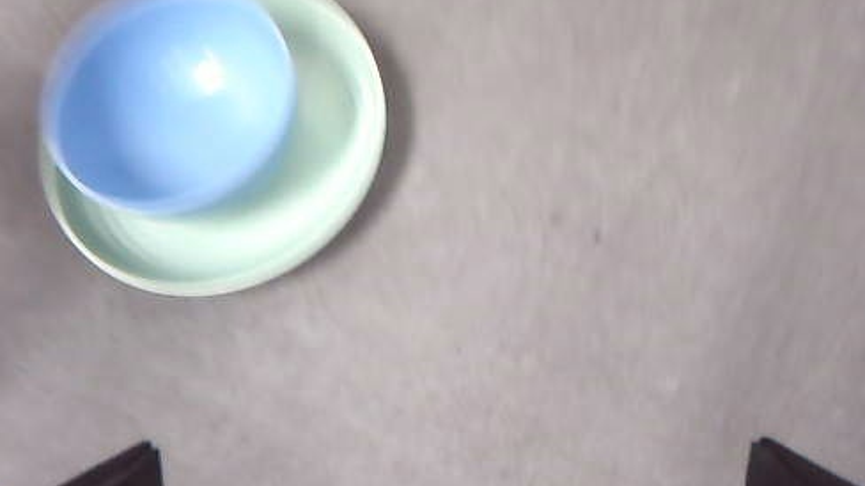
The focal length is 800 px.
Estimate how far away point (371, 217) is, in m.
0.457
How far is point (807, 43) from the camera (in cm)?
46.9
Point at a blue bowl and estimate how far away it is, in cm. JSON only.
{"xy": [169, 89], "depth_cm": 47.4}
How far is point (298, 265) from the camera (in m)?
0.452
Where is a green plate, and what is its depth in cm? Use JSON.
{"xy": [236, 245], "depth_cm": 44.9}
